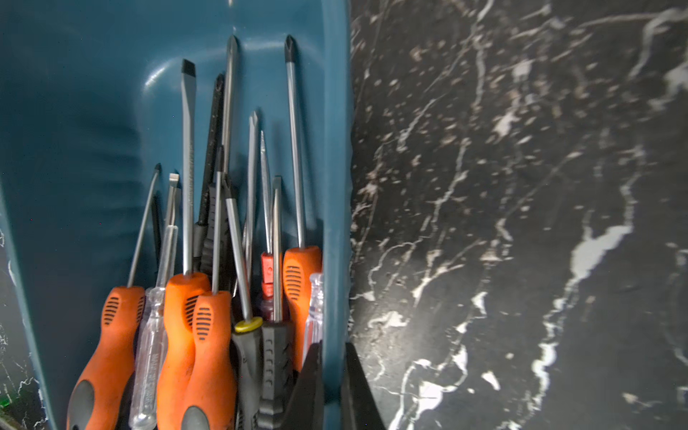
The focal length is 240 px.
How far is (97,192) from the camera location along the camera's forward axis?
0.137m

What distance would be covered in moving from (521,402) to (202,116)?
0.231 meters

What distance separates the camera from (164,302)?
129mm

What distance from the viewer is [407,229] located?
0.131 metres

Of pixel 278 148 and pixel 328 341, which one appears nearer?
pixel 328 341

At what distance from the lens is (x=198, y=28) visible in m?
0.129

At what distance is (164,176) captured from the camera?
151 mm

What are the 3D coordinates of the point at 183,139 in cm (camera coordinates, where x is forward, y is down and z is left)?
(14.6, -4.5, 9.2)

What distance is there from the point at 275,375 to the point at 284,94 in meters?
0.129

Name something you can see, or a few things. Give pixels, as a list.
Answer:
- clear-handled driver (314, 316)

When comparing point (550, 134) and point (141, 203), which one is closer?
point (550, 134)

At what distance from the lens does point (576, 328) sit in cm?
11.7

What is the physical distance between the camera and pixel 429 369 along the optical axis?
14.0cm

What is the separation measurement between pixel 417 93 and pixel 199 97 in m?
0.121

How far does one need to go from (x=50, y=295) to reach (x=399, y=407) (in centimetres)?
16.9

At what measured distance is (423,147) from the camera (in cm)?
12.2

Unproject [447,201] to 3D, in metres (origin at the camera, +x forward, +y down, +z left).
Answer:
(0.123, -0.008, -0.057)
